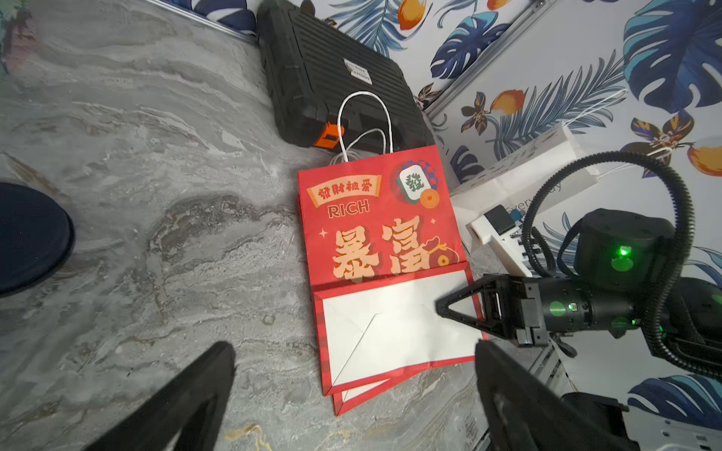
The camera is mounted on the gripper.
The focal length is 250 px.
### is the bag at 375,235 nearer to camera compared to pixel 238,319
No

